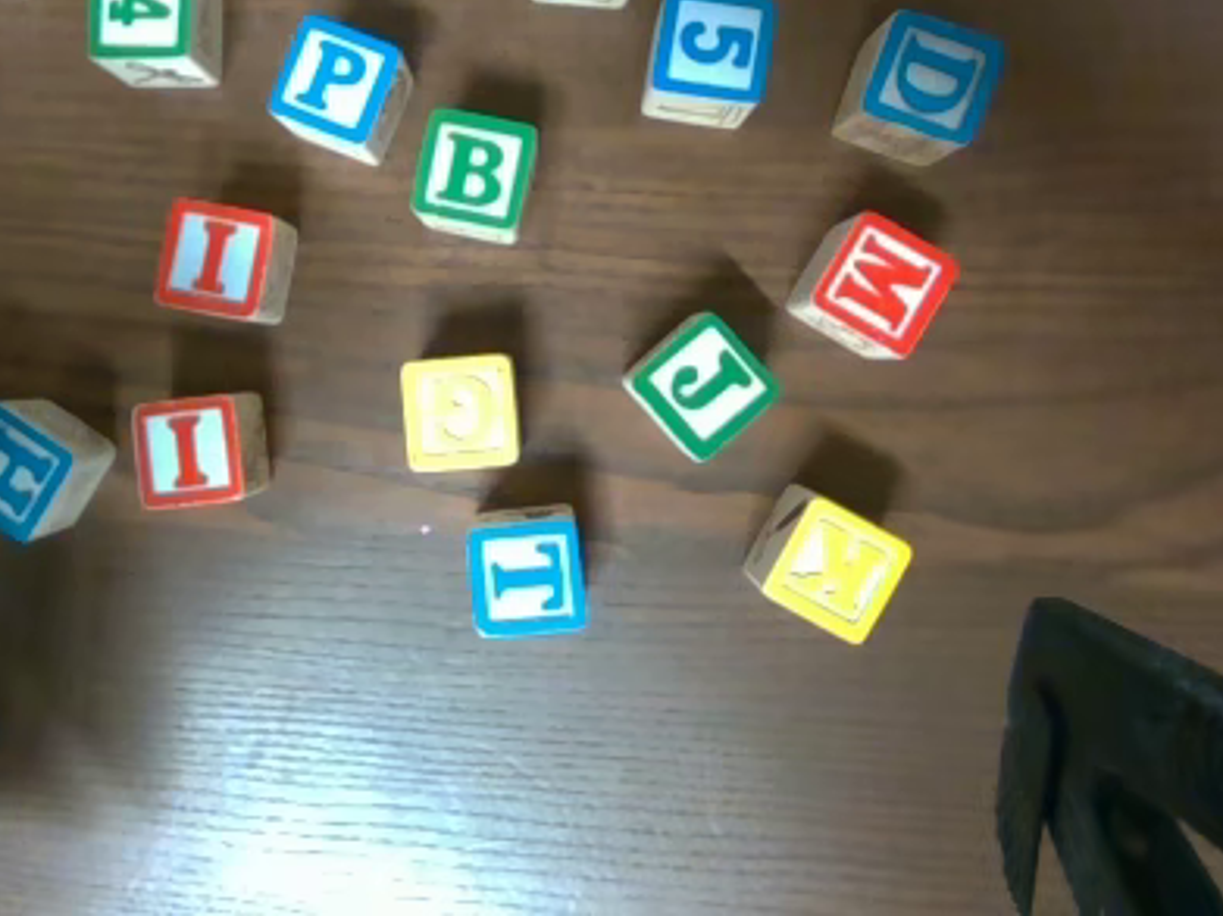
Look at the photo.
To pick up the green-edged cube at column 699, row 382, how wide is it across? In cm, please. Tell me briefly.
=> Somewhere near 3.0 cm.
